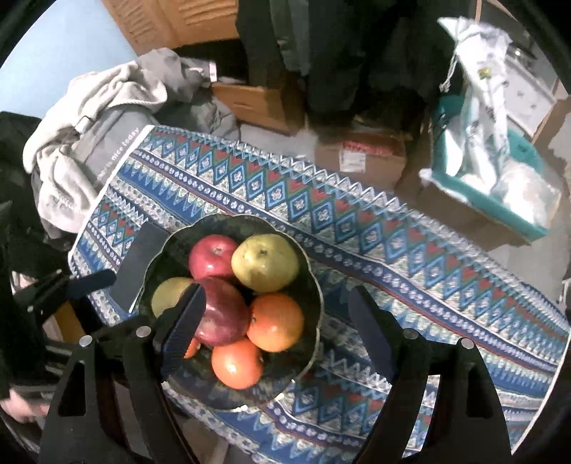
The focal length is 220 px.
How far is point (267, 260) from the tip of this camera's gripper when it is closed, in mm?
77

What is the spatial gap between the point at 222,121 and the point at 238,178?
0.595m

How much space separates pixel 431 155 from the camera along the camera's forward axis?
13.28 inches

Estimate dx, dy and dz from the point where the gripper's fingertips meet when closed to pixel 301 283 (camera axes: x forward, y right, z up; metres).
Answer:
(0.102, 0.025, -0.019)

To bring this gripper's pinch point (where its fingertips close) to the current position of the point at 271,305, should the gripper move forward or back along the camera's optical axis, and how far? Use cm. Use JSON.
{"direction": "forward", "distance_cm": 8.8}

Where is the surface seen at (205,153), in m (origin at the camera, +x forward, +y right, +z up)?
(0.355, -0.123, 0.135)

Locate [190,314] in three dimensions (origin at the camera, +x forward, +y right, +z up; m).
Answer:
(0.092, -0.040, -0.039)

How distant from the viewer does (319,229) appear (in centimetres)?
28.7

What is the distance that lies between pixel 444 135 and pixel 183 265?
0.518m

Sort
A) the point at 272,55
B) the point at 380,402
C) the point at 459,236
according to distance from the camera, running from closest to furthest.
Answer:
the point at 380,402, the point at 459,236, the point at 272,55

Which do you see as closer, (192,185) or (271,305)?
(271,305)

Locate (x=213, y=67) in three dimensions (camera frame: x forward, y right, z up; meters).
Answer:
(0.674, -0.248, 0.651)

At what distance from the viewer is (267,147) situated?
32.43 inches

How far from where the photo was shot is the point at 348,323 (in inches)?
8.64

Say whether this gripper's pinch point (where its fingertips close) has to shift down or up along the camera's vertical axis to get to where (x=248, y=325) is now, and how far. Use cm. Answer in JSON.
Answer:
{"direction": "down", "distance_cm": 5.7}

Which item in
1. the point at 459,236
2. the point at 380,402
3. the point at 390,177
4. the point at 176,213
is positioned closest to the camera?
the point at 380,402

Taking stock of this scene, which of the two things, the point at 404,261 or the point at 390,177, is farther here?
the point at 390,177

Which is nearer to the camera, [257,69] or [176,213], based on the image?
[176,213]

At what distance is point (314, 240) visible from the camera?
0.935 ft

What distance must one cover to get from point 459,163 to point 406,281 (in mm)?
308

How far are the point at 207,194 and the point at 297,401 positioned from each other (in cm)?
32.6

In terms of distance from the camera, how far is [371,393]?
0.194 m

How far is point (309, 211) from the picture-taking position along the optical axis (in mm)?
294

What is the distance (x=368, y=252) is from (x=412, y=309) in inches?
3.64

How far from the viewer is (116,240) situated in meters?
0.355

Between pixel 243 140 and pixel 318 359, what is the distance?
855mm

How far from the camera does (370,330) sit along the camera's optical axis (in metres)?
0.084
